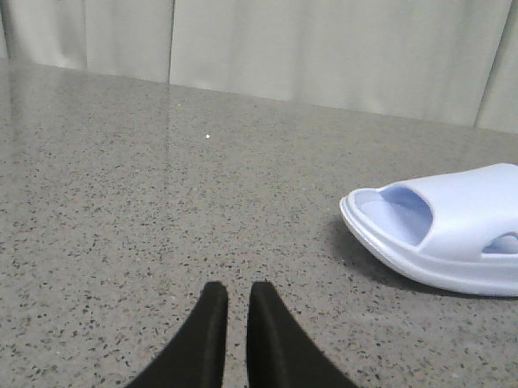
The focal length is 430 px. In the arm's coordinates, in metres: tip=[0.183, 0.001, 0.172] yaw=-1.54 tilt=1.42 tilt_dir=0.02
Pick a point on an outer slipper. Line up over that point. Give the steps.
Outer slipper: at (443, 230)
Where the gripper would land: below the picture
Offset right in the picture ≈ 0.125 m
Offset up in the picture ≈ 0.121 m
Picture right, in the arm's axes = (cos(yaw), sin(yaw)) = (cos(-1.54), sin(-1.54)) = (0.031, -1.000)
Picture up, in the arm's axes = (-sin(yaw), cos(yaw)) = (1.000, 0.031)
Move = offset right × picture right + offset up × picture up = 0.125 × (0.031, -1.000) + 0.121 × (1.000, 0.031) = (0.125, -0.121) m
New position = tip + move = (0.183, 0.001) + (0.125, -0.121) = (0.308, -0.120) m
Distance to move = √(0.125² + (-0.121)²) = 0.174 m
Lined up before the move (within 0.02 m)? 0.174 ≥ 0.02, so no
